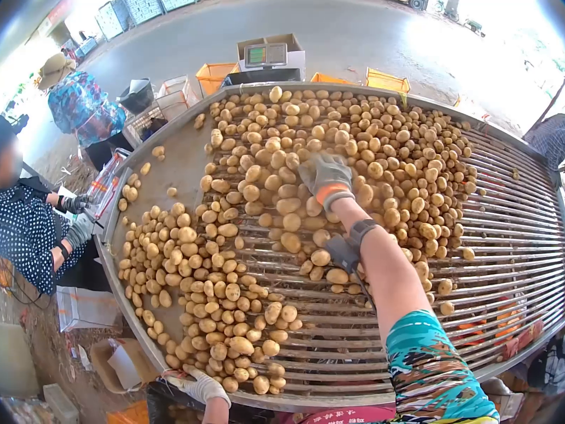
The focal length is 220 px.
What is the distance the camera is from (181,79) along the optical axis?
1.20 meters

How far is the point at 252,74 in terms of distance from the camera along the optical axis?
1040 millimetres

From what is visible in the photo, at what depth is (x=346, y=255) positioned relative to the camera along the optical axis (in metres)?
0.35

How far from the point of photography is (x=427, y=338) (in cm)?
15.8

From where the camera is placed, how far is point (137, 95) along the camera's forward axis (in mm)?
1156

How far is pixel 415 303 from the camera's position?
0.21 meters

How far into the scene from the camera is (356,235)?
0.36 m

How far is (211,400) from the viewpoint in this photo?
1.026 ft

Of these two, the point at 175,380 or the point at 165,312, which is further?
the point at 165,312

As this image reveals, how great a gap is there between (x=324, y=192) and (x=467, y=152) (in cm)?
65.2

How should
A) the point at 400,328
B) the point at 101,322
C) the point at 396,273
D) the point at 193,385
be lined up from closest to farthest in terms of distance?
the point at 400,328
the point at 396,273
the point at 193,385
the point at 101,322

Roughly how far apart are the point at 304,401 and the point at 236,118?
0.89 metres

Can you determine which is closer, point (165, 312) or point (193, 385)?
point (193, 385)

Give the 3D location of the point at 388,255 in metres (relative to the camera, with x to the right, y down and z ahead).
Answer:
(0.156, 0.062, 0.289)

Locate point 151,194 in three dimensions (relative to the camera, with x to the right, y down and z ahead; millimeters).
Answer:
(-467, -67, 671)

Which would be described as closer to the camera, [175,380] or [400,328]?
[400,328]

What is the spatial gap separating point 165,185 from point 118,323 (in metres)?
1.12

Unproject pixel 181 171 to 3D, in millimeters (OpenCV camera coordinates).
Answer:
(-344, -143, 678)

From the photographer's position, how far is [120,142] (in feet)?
4.06

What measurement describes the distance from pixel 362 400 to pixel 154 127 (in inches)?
81.64

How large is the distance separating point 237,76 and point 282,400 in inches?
55.06

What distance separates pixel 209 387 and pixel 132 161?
0.81 metres

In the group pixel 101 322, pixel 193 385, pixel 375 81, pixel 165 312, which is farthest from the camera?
pixel 375 81
